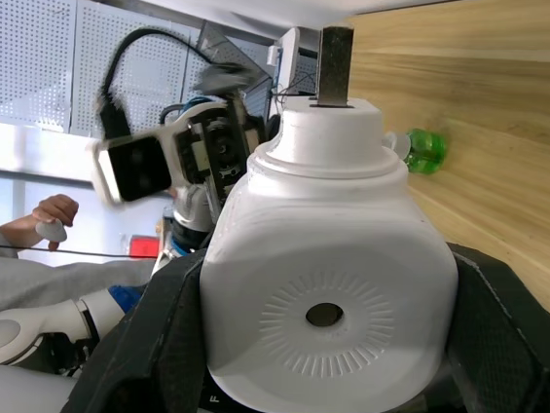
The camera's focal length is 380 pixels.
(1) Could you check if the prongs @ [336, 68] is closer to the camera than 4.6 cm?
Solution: no
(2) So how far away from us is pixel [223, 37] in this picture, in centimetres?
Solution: Close to 108.8 cm.
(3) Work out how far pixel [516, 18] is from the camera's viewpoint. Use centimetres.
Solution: It's 31.3 cm away.
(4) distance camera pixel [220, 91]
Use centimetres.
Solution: 26.3 cm from the camera.
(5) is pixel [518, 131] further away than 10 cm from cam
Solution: yes
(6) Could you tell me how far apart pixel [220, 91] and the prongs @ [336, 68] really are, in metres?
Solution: The distance is about 0.195 m.
